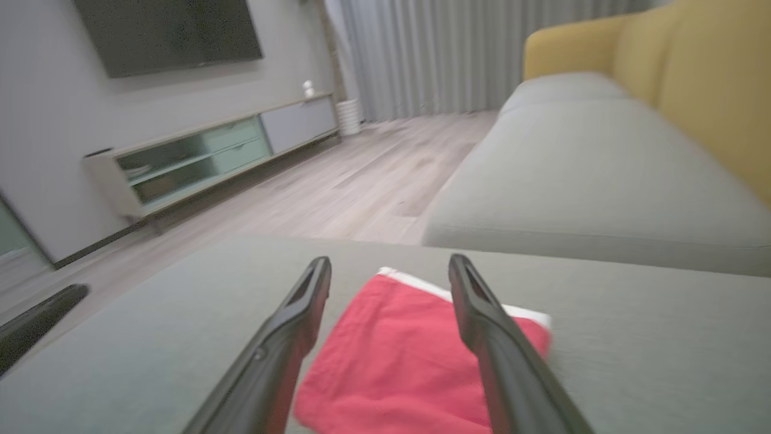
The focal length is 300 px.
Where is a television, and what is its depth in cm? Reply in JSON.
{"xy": [153, 35], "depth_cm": 176.1}
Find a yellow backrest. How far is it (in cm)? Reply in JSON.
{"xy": [697, 98], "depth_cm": 77.5}
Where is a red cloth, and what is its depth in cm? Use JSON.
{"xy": [392, 381], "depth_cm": 20.5}
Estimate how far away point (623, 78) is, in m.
1.625
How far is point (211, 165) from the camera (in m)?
1.984
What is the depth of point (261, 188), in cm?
218.4
